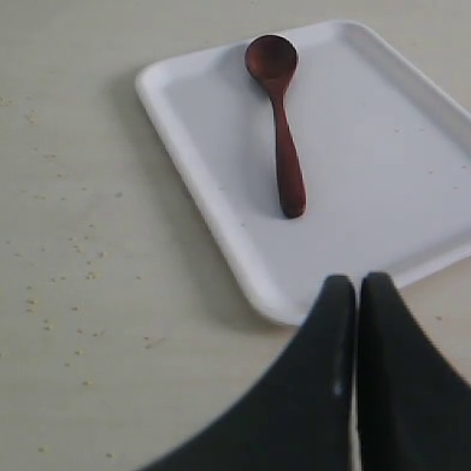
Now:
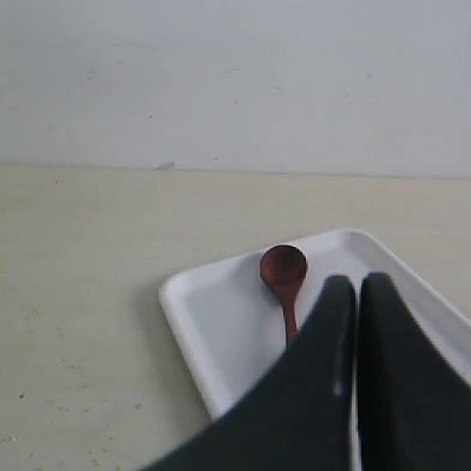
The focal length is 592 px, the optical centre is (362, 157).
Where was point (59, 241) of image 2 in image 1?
[21, 27]
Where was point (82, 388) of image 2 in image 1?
[58, 177]
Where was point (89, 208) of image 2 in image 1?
out of view
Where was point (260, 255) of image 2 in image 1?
[245, 47]
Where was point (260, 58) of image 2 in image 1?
out of view
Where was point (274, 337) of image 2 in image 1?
[263, 130]
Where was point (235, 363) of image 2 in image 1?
[222, 155]
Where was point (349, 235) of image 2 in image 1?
[344, 27]
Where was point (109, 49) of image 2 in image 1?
out of view
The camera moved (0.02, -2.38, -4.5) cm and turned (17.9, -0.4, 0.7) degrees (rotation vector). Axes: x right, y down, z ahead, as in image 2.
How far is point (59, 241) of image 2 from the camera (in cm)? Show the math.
In image 1: (21, 27)
Lens distortion: small
Without the rotation = (21, 27) rotated by (-17.9, 0.4, -0.7) degrees = (32, 218)
Parallax in x = 32 - 59 = -27 px
Pixels from centre = 32 - 362 = -330 px
Depth = (focal length * move right - pixels from centre * move ahead) / parallax = (592 * 0.02 - (-330) * (-4.5)) / (-27) = (11.84 - 1485) / (-27) = -1473.16 / (-27) = 54.6 cm
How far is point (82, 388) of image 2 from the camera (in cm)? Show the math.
In image 1: (58, 177)
Lens distortion: small
Without the rotation = (58, 177) rotated by (-17.9, 0.4, -0.7) degrees = (46, 374)
Parallax in x = 46 - 82 = -36 px
Pixels from centre = 46 - 362 = -316 px
Depth = (focal length * move right - pixels from centre * move ahead) / parallax = (592 * 0.02 - (-316) * (-4.5)) / (-36) = (11.84 - 1422) / (-36) = -1410.16 / (-36) = 39.2 cm
